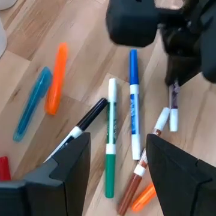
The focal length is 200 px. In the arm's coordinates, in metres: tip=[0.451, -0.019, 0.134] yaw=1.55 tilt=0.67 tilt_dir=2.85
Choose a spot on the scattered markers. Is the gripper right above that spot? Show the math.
Scattered markers: at (91, 114)
Spot straight below the gripper: (92, 156)
Gap right in the picture ~ -0.004 m
Gap up in the picture ~ 0.047 m
Picture right, in the arm's axes = (cos(yaw), sin(yaw)) = (cos(1.55), sin(1.55)) = (0.021, 1.000)
Picture up, in the arm's axes = (-sin(yaw), cos(yaw)) = (-1.000, 0.021)
Move = gap right * picture right + gap up * picture up = -0.004 * (0.021, 1.000) + 0.047 * (-1.000, 0.021) = (-0.047, -0.003) m
New position = tip + move = (0.451, -0.019) + (-0.047, -0.003) = (0.404, -0.022) m
Distance to move = sqrt((-0.047)**2 + (-0.003)**2) = 0.047 m
Lined up (within 0.02 m)? 0.047 >= 0.02, so no
